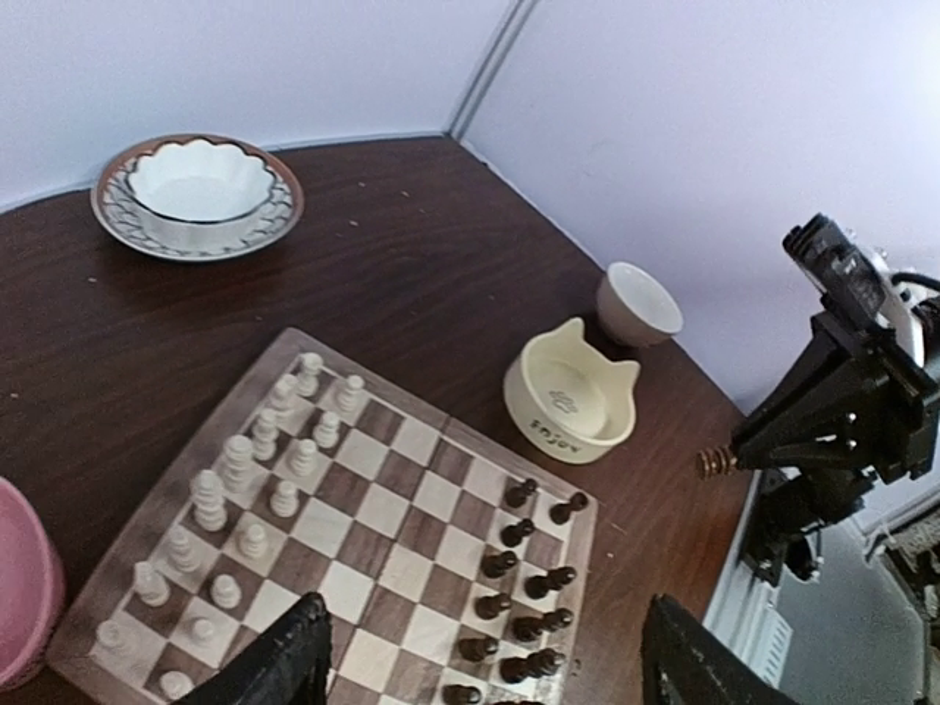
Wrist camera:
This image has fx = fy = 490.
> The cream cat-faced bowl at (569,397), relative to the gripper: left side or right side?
Right.
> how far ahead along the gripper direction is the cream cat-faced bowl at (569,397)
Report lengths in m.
0.363 meters.
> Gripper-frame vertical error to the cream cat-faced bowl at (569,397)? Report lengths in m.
Down 0.138 meters.
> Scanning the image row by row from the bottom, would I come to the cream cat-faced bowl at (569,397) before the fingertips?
No.
